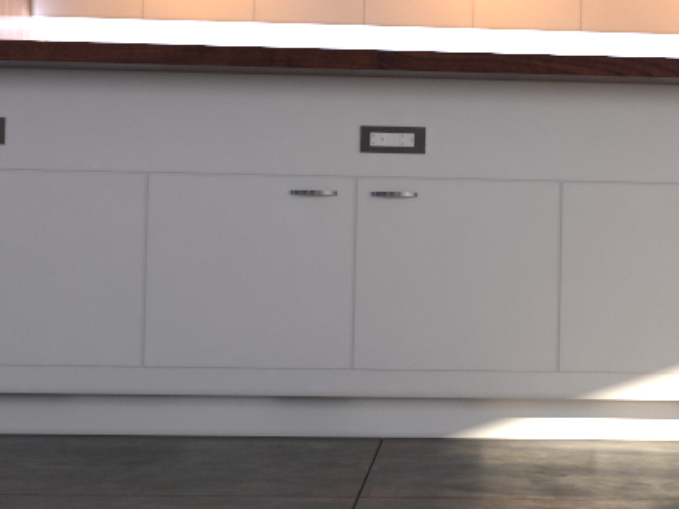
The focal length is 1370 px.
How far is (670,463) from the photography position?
9.82ft

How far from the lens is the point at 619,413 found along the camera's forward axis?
3.46 meters

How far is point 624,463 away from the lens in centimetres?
300

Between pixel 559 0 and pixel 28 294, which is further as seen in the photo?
pixel 559 0

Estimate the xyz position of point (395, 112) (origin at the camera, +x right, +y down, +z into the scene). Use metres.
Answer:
(0.14, -0.36, 3.46)

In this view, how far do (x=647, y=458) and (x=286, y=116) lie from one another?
4.05ft

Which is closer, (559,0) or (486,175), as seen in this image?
(486,175)

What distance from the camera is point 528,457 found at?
3.10m

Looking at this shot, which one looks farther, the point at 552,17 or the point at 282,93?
the point at 552,17

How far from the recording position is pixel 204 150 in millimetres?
3500

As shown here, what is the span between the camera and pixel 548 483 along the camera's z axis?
2.69m

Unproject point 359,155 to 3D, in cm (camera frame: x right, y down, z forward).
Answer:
(5, -25, 347)

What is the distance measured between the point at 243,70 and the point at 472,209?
661 mm

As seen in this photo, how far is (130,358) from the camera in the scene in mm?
3503

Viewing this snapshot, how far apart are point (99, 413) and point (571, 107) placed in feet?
4.65

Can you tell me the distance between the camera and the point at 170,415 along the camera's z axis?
3.55 meters

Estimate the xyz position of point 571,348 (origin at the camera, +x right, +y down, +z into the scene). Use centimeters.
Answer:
(58, 24, 342)

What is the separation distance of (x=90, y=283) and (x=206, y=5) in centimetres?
293

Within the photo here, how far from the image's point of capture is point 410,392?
11.3 ft

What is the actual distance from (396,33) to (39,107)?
308 centimetres

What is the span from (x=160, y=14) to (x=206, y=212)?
292 cm
